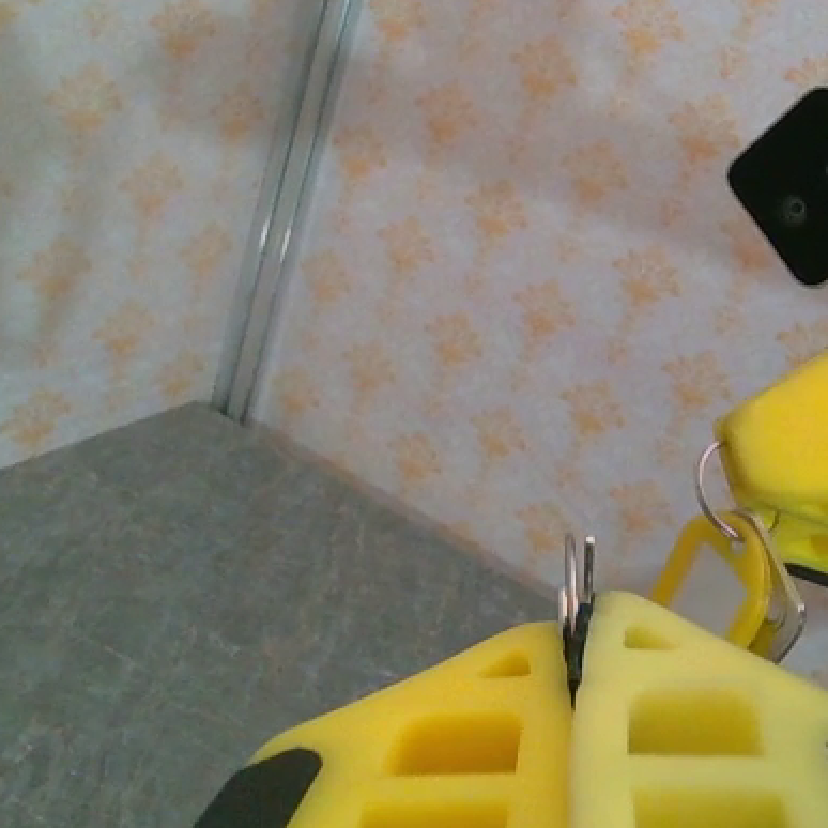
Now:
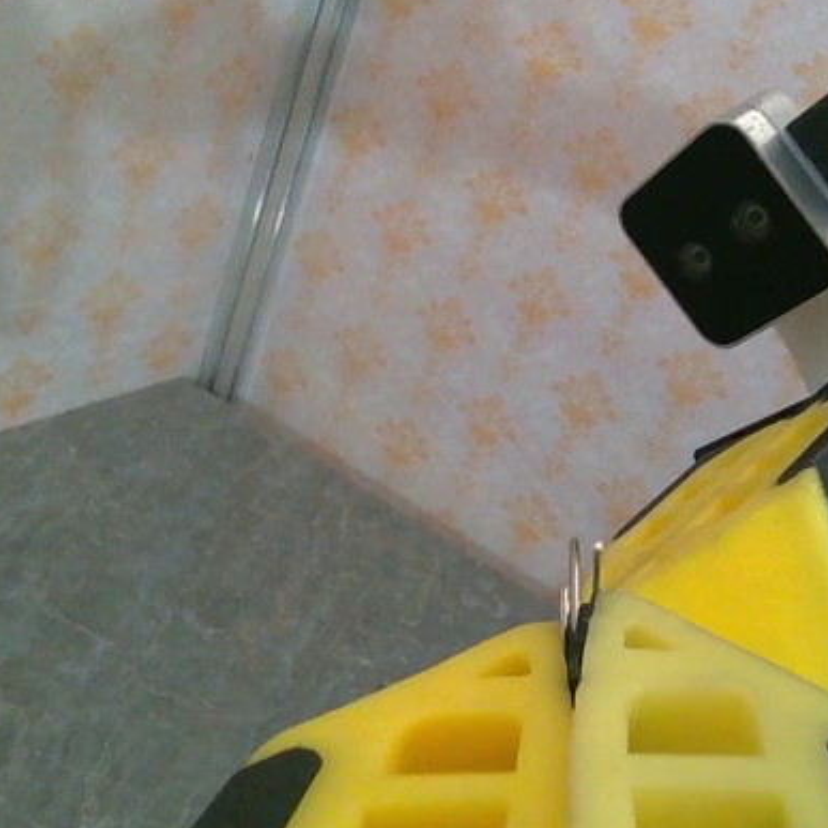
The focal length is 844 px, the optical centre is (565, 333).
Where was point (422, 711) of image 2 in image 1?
on the gripper
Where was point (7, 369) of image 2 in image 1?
[26, 400]
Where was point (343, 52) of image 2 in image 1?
[342, 76]
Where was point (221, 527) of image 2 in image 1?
[241, 547]
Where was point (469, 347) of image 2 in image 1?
[477, 360]
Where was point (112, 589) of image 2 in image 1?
[137, 611]
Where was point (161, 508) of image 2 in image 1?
[182, 530]
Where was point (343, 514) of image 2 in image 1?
[360, 529]
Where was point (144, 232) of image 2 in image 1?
[154, 260]
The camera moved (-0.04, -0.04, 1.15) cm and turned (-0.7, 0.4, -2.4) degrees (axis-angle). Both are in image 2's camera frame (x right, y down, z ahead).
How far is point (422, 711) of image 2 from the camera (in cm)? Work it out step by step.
In image 1: it moves with the camera, so can't triangulate
Estimated depth ≈ 7.0 cm
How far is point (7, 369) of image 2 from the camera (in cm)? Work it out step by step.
In image 1: (26, 400)
Lens distortion: small
Without the rotation = (26, 400) rotated by (0.7, -0.4, 2.4) degrees = (16, 367)
Parallax in x = 16 − 7 = 9 px, too small to triangulate
Estimated depth ≈ 61.7 cm
